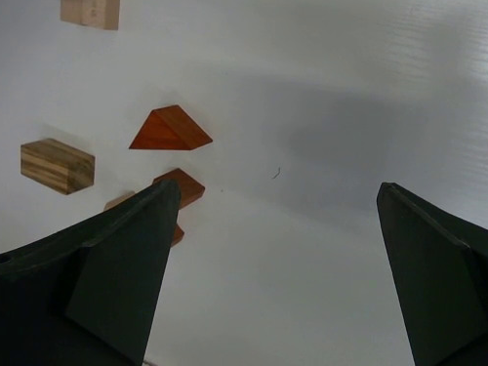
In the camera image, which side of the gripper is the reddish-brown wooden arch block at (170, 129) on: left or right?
left
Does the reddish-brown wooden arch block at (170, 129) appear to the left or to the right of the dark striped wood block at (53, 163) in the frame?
right
